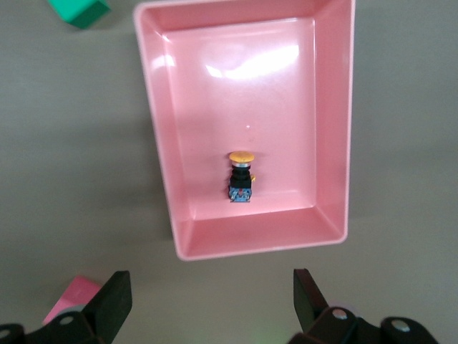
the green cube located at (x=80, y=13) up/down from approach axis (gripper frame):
Up 23.6 centimeters.
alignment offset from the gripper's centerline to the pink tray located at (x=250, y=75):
Right 4.3 centimeters / up 17.5 centimeters.
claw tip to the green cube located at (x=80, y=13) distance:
36.0 centimeters.
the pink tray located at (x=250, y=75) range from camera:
41.2 centimeters.
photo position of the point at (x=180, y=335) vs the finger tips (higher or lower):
Lower.
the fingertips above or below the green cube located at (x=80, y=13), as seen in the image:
Below.
